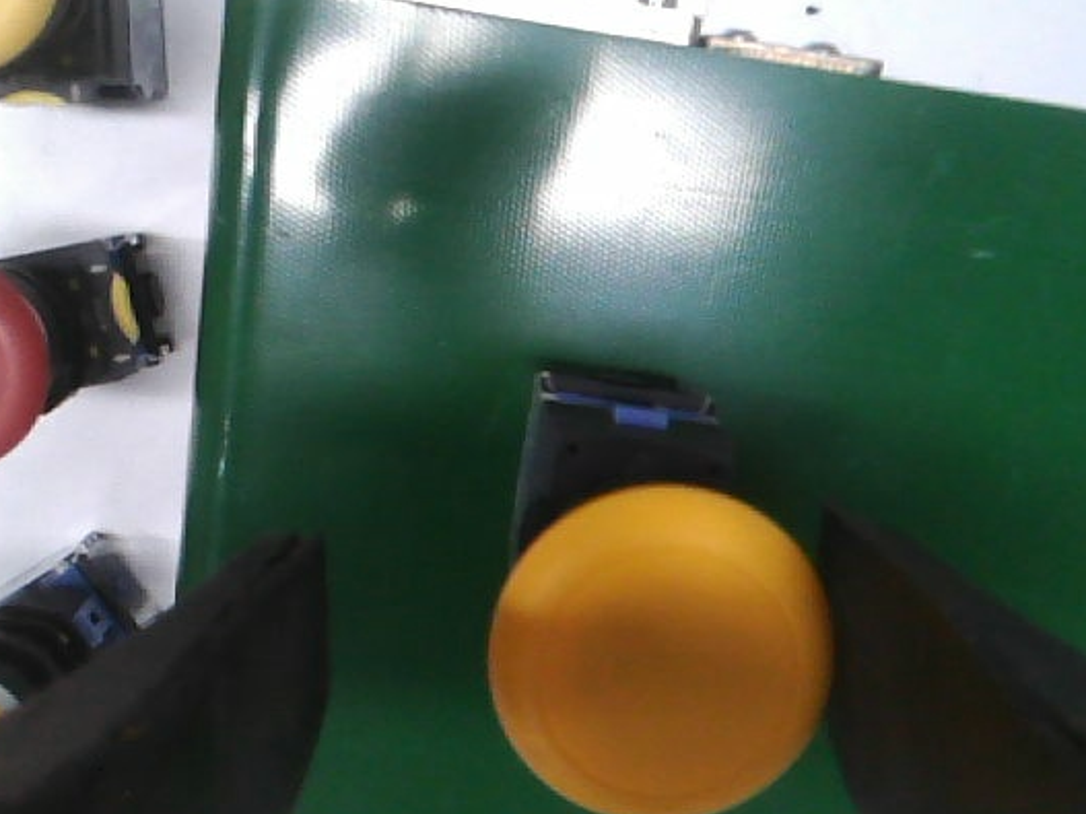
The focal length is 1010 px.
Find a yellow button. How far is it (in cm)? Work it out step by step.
Pixel: (660, 643)
Edge pixels: (489, 653), (831, 653)
Apparent size = 831 − 489 = 342 px
Real size ≈ 4.0 cm
Distance from the camera = focal length × real size ÷ apparent size = 1010 × 4.0 ÷ 342 = 11.8 cm
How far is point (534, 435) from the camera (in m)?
0.141
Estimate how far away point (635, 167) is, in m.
0.174
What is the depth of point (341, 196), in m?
0.171
